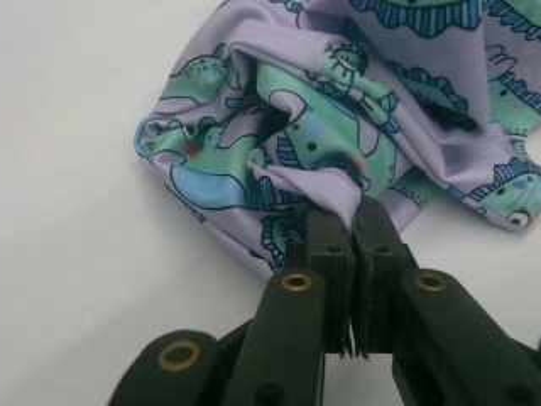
<question>Tell me how much more distant the spot at x=12, y=252 is than the spot at x=386, y=124. Tell me briefly.</question>
<answer>Roughly 3.2 centimeters farther from the camera.</answer>
<question>Tell me how much more distant the spot at x=269, y=124 is than the spot at x=320, y=122. Tell me briefly.</question>
<answer>Roughly 2.2 centimeters farther from the camera.</answer>
<question>From this vantage point, how far off is the spot at x=425, y=195? Tell me briefly.</question>
<answer>Roughly 13.4 centimeters from the viewpoint.</answer>
<question>So how far away from us is the spot at x=443, y=181 in this picture? Tell me briefly.</question>
<answer>11.8 centimeters.</answer>
<question>What's the camera depth reading for the spot at x=97, y=322? Tell me briefly.</question>
<answer>12.3 centimeters, roughly.</answer>
<question>Judging from the image, how far is the spot at x=12, y=252 from the spot at x=269, y=124? Tell me briefly.</question>
<answer>10.1 centimeters</answer>
